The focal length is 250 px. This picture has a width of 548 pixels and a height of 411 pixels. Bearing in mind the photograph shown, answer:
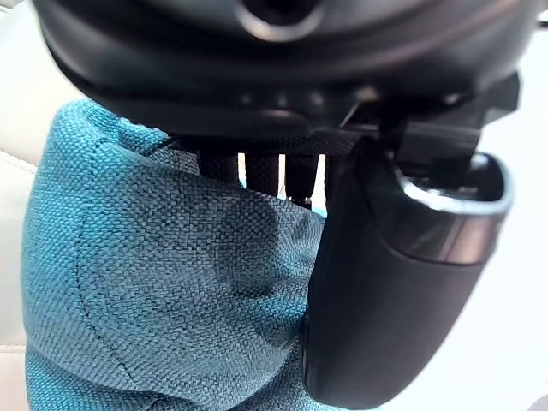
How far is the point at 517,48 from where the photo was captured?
0.127 feet

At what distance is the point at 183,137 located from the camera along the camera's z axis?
0.210 ft

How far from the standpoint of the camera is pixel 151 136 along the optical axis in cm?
6.5

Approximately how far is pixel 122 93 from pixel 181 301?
0.164 ft

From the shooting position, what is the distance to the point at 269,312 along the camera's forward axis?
0.079 meters

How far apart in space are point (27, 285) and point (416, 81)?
0.330ft

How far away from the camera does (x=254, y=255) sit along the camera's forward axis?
0.075m

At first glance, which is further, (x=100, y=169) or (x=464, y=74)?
(x=100, y=169)

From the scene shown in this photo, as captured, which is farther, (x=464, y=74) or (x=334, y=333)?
(x=334, y=333)

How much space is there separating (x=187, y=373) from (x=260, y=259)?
0.127ft

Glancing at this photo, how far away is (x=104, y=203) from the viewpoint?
0.062m

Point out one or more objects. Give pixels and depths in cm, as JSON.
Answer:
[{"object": "cloth", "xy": [155, 283], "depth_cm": 6.5}]

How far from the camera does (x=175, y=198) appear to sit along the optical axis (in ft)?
0.214

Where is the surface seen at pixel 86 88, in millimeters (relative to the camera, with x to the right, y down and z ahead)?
(-39, -26, 50)

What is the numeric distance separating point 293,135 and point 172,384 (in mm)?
76

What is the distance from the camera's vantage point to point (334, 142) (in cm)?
6.3

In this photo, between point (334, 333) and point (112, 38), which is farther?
point (334, 333)

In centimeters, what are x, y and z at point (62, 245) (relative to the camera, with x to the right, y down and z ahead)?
(-5.4, 0.6, 6.1)
